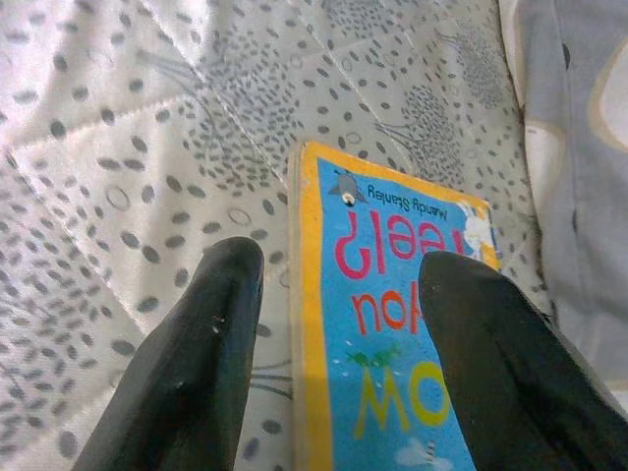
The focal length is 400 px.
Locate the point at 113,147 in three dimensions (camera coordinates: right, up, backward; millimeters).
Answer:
(-92, 40, -184)

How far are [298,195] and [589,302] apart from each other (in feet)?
0.729

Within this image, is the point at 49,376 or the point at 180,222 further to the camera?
the point at 180,222

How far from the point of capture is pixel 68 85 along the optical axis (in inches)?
7.26

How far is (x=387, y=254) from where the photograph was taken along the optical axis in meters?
0.236

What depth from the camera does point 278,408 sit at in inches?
7.04

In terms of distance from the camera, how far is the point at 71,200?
168 millimetres

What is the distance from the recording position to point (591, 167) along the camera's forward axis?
0.302m

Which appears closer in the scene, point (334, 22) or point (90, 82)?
point (90, 82)

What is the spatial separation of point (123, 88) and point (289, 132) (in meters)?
0.089

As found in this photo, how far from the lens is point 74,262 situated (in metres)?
0.161

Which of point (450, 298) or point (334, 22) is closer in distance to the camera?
point (450, 298)

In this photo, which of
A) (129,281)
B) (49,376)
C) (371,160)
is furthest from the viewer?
(371,160)

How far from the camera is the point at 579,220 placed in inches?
11.78

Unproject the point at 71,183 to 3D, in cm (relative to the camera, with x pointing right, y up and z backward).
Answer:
(-10.3, 2.2, -17.1)

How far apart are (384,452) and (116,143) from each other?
0.193 m

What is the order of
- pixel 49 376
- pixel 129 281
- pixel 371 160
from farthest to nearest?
pixel 371 160
pixel 129 281
pixel 49 376

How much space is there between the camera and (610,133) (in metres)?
0.294

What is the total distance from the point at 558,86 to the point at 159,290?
362 mm

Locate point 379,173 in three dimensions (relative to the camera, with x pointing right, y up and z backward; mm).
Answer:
(42, 40, -256)

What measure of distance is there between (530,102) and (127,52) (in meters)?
0.342

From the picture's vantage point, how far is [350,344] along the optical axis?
0.663 feet

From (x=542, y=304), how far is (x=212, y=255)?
29.3cm
